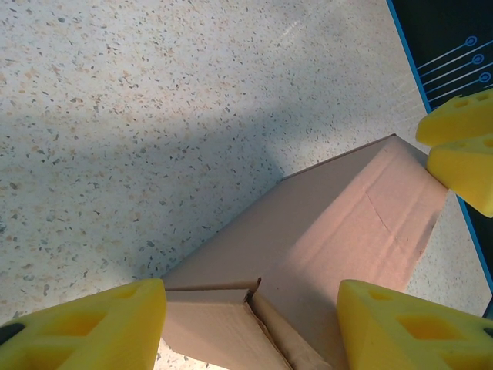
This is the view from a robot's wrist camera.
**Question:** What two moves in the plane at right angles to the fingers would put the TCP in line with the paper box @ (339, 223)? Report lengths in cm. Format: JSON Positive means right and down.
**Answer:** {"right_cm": 3.6, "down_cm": -0.3}

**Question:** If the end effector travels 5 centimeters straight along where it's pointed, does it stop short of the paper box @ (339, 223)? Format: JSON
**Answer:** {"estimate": false}

